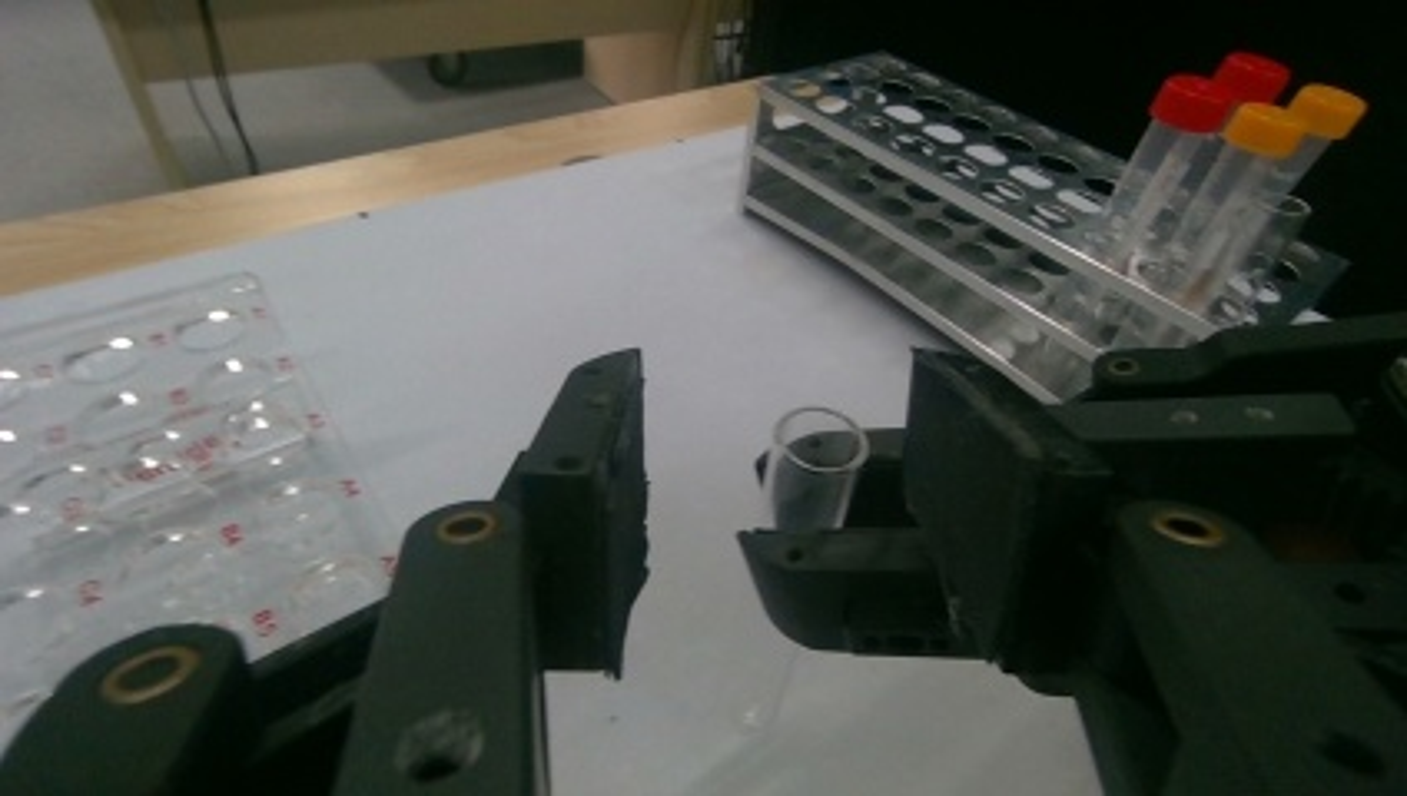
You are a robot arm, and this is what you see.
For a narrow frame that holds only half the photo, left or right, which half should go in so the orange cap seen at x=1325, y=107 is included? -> Right.
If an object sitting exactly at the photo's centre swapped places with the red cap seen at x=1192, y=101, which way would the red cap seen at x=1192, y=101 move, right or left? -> Left.
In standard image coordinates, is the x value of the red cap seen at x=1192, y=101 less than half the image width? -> No.
